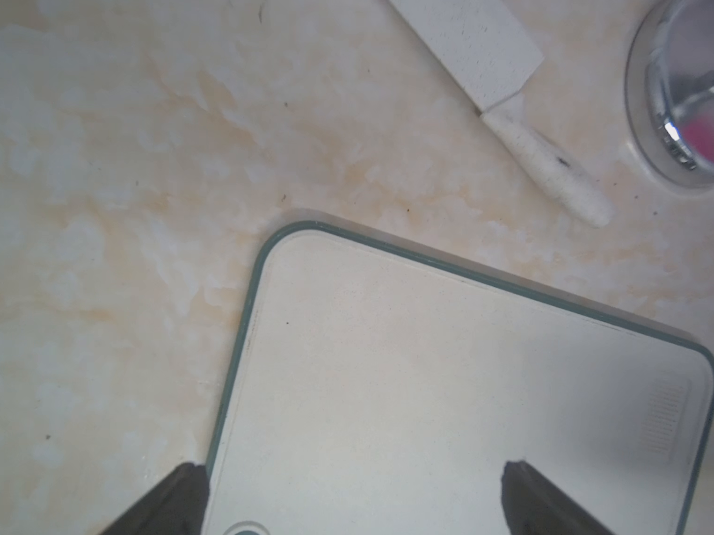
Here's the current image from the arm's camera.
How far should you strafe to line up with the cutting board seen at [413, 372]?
Right by 5.4 centimetres
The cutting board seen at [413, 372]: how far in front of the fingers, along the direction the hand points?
10.8 centimetres
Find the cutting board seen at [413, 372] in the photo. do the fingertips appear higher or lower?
Lower
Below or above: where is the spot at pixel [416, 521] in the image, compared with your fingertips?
Below
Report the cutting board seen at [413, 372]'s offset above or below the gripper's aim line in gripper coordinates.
Down by 6.6 centimetres
